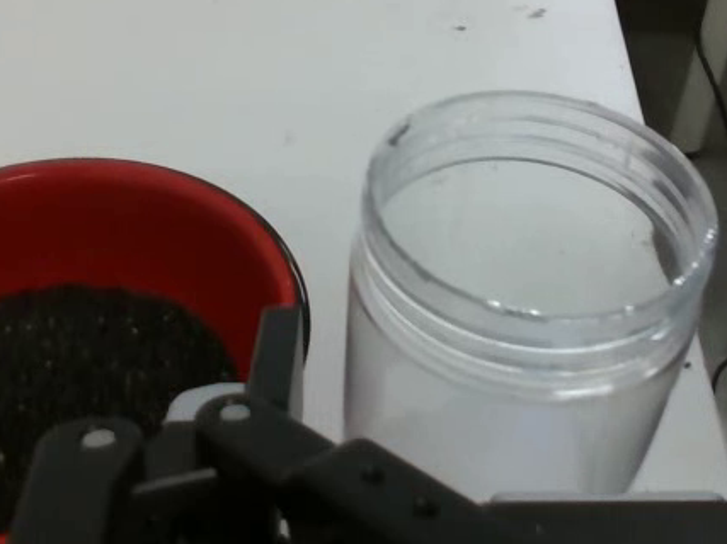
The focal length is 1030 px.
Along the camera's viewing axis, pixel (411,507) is 11.1 cm out.
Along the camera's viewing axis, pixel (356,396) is 19.9 cm out.
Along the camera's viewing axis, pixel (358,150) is 46.8 cm out.
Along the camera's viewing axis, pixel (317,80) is 50.5 cm out.
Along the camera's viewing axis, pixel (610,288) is 19.7 cm out.
